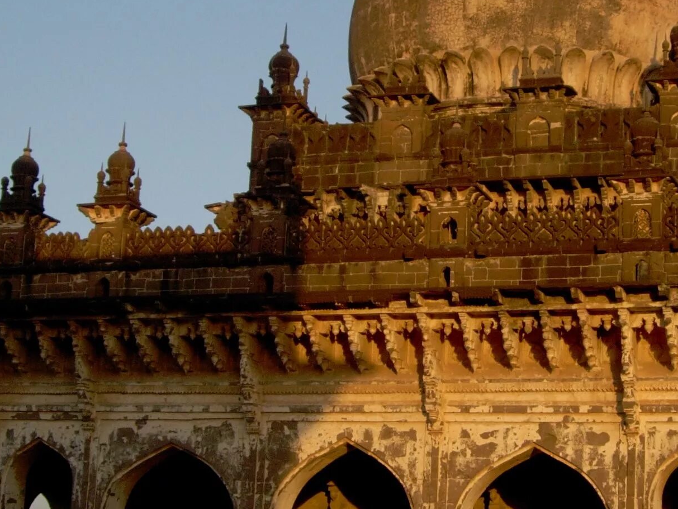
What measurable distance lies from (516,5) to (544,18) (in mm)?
448

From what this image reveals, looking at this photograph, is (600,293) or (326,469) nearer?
(600,293)

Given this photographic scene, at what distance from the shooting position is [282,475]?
1985 centimetres

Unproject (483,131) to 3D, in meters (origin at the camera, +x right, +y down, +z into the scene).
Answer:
(1.97, -1.68, 22.66)

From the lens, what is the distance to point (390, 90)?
22.9 meters

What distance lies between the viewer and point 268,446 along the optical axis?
65.7 ft

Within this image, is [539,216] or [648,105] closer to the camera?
[539,216]

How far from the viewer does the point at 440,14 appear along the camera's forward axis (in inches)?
934

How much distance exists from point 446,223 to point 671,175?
319 centimetres

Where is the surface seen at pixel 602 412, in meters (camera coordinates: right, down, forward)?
(2.96, 1.78, 18.55)

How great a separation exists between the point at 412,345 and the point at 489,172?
12.6 ft

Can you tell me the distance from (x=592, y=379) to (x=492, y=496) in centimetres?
331

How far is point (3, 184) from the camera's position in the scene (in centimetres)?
2232

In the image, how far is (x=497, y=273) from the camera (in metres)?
19.2

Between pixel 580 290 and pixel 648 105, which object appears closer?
pixel 580 290

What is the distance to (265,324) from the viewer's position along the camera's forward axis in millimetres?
19791

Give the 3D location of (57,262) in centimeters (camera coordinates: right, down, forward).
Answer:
(-359, 11, 2155)

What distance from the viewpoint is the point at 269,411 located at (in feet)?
66.0

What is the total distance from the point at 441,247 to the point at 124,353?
4273mm

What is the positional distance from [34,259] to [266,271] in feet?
11.3

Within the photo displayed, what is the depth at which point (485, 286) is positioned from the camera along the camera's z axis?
740 inches
